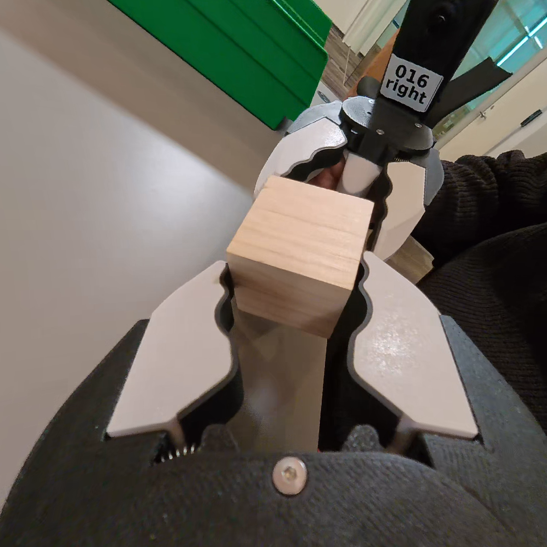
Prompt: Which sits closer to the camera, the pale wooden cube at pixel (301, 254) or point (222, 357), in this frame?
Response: Point (222, 357), it seems.

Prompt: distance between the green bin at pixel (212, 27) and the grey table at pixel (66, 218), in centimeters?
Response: The distance is about 25.8 cm.

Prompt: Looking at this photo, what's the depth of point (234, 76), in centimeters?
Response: 33.0 cm, roughly.

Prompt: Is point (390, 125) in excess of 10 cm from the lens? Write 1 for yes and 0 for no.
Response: 1

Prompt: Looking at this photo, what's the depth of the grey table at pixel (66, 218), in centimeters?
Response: Estimated at 16.9 cm.

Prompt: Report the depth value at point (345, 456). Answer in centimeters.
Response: Looks like 5.0 cm.

